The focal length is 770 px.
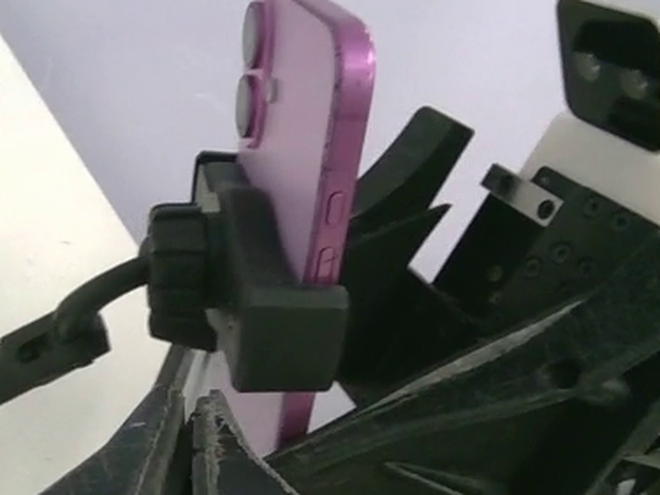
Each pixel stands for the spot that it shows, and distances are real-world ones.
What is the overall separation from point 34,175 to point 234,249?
451 millimetres

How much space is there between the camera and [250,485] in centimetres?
9.1

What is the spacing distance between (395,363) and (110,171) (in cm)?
50.9

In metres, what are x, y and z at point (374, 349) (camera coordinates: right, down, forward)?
(0.014, 0.036, 0.268)

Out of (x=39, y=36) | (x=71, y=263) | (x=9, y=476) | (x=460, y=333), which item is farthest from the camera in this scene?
(x=39, y=36)

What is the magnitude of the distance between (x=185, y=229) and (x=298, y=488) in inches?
2.58

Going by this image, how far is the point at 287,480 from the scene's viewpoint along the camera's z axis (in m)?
0.17

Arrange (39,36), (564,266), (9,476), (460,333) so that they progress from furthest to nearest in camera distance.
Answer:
(39,36)
(9,476)
(460,333)
(564,266)

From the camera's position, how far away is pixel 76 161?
64.8cm

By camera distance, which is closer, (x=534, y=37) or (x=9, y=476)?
(x=9, y=476)

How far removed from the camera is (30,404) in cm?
41.9

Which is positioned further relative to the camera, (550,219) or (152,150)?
(152,150)

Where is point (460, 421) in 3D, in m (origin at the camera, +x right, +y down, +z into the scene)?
(0.029, 0.041, 0.180)

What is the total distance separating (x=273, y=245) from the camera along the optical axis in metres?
0.16

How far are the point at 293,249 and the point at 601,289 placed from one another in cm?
7.8

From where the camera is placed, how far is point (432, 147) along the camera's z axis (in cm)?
26.0

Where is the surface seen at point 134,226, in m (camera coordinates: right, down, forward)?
(-0.188, -0.020, 0.717)

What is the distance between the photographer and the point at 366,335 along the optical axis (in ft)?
0.89

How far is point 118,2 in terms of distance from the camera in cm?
65.5

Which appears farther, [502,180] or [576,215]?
[502,180]

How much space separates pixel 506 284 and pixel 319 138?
0.421ft

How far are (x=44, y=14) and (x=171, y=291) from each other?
22.49 inches

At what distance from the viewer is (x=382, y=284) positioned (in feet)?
0.87
